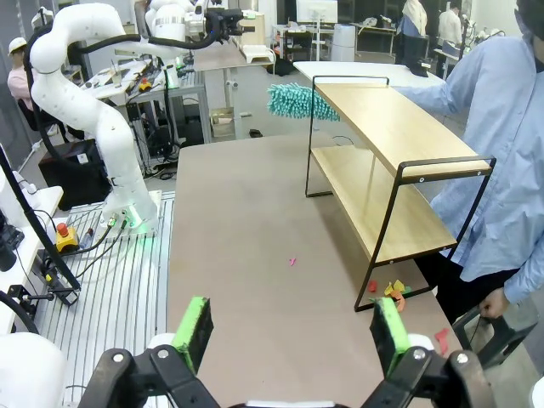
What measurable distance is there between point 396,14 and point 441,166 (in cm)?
713.1

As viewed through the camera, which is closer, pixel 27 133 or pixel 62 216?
pixel 62 216

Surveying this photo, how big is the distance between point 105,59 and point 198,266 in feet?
18.884

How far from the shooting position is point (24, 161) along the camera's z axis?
296.3 centimetres

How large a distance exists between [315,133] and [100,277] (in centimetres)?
96.1

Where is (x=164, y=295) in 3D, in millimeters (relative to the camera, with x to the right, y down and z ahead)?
(-304, 240, 813)

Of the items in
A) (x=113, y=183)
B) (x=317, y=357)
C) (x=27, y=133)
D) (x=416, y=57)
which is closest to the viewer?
(x=317, y=357)

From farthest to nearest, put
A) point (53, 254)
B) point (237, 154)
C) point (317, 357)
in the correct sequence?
point (237, 154) → point (53, 254) → point (317, 357)

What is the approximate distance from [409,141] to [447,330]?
411 mm

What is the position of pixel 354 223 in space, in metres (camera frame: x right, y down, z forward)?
(0.162, 0.025, 0.579)

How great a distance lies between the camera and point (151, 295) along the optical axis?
2.657ft

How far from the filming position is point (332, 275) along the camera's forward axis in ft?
2.248

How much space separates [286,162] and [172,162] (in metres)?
1.846

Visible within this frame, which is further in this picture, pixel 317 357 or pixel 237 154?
pixel 237 154

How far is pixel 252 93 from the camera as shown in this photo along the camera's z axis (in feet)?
13.464

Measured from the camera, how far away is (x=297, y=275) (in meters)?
0.690

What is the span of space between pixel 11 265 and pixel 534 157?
1.419 meters

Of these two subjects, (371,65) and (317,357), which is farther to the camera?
(371,65)

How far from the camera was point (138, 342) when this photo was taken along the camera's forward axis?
0.696 m

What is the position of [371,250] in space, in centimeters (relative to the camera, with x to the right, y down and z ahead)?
(17.9, 7.1, 52.8)

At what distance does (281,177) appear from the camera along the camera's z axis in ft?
3.219

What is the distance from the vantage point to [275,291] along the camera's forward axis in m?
0.661

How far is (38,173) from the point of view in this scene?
2.757 meters
